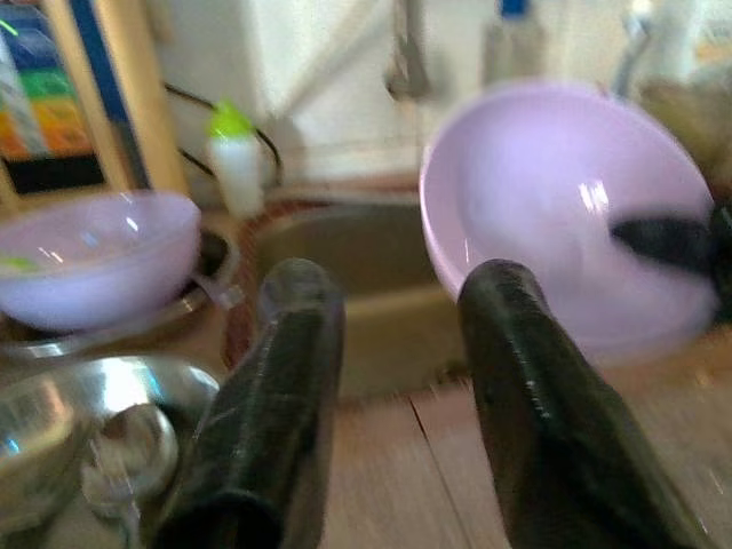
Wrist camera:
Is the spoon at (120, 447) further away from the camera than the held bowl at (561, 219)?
nope
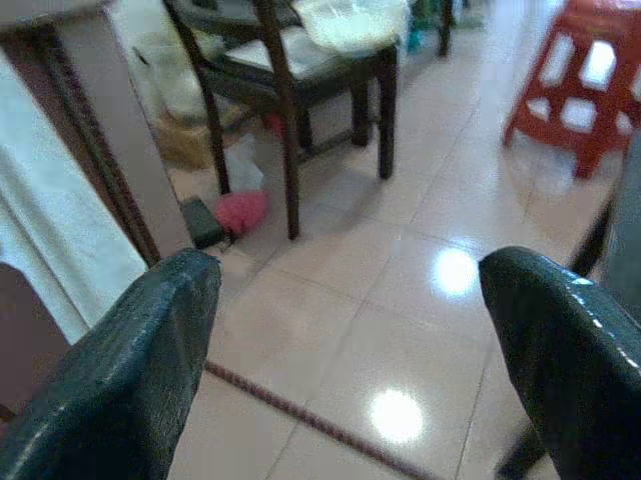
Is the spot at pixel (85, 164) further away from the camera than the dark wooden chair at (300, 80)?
nope
